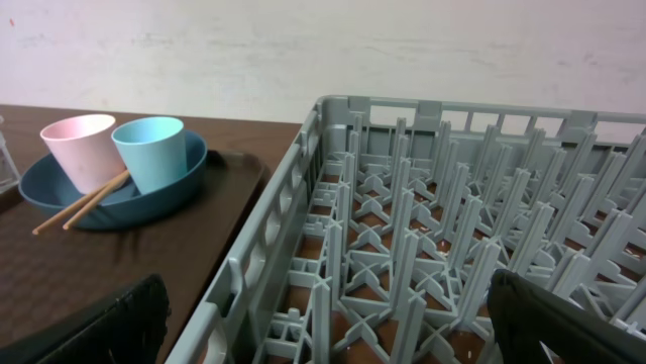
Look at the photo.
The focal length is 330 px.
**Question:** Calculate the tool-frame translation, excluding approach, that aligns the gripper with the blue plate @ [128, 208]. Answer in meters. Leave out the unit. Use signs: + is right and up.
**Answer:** [-0.198, -0.094]

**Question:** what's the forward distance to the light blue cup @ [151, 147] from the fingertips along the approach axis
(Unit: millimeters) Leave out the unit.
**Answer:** 261

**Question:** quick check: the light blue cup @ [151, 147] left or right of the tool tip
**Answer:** left

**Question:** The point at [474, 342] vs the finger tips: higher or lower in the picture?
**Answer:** lower

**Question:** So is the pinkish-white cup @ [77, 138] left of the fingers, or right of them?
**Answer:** left

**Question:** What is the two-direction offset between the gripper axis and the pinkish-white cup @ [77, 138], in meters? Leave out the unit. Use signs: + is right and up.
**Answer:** [-0.268, -0.034]

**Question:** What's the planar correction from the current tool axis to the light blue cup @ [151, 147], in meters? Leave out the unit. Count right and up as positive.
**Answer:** [-0.183, -0.042]

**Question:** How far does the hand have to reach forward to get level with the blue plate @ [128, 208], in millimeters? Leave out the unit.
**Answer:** 219

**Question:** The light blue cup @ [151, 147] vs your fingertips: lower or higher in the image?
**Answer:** higher

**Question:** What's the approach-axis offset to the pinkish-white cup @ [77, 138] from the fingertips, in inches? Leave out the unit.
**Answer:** 10.6

